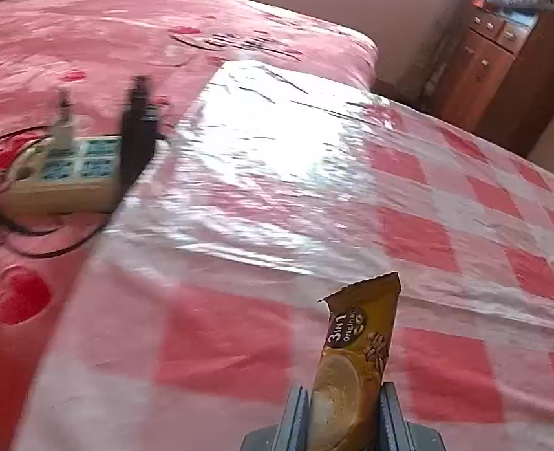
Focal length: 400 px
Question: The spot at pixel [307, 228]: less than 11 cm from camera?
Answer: No.

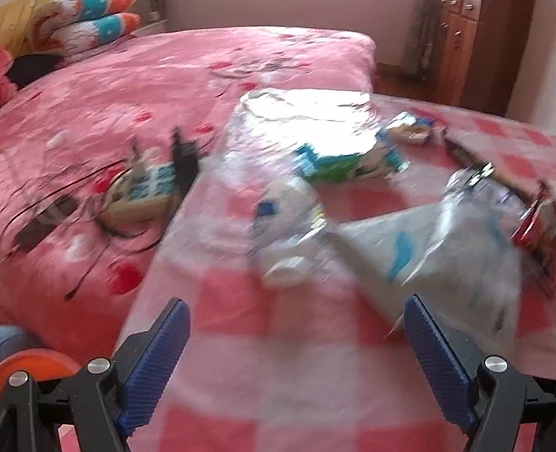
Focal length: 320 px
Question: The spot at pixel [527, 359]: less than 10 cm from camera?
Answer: No.

